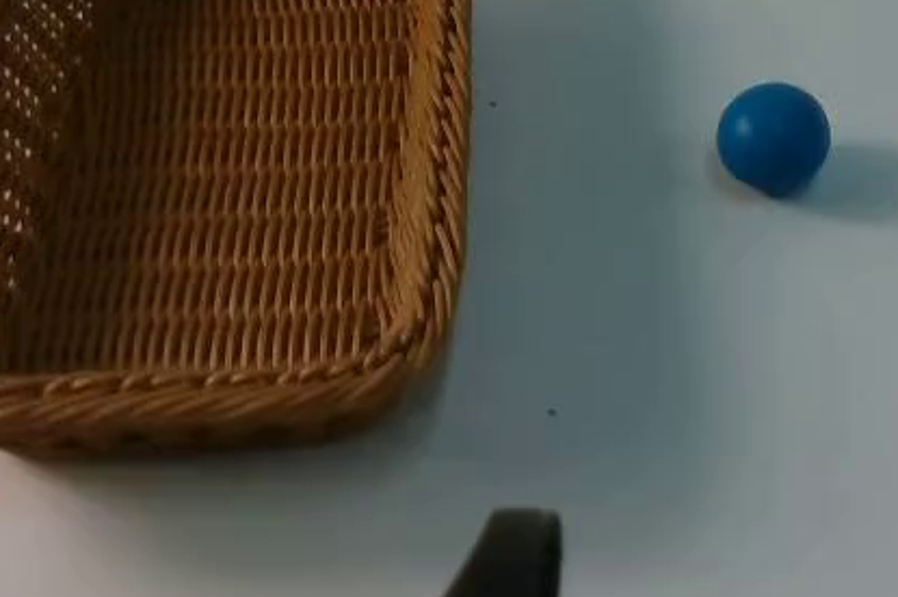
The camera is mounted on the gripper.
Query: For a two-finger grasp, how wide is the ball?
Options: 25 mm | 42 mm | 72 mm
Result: 42 mm
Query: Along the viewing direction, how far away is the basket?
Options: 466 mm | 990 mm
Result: 466 mm
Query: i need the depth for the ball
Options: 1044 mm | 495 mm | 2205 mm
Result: 495 mm
